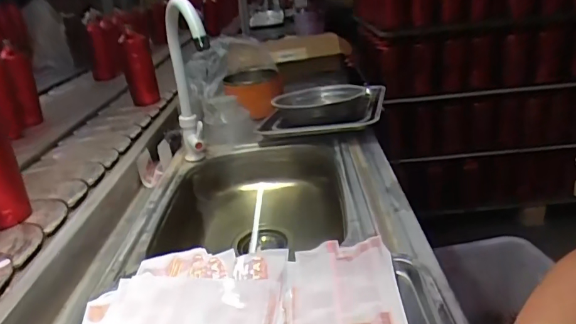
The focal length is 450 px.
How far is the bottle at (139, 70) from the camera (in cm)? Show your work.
Endpoints: (129, 25), (147, 105)
Actual span ≈ 21.9 cm
Span in the image = sqrt((147 - 129)^2 + (105 - 25)^2) = 82 px
Distance = focal length * actual span / span in the image = 450 * 21.9 / 82 = 120.2 cm
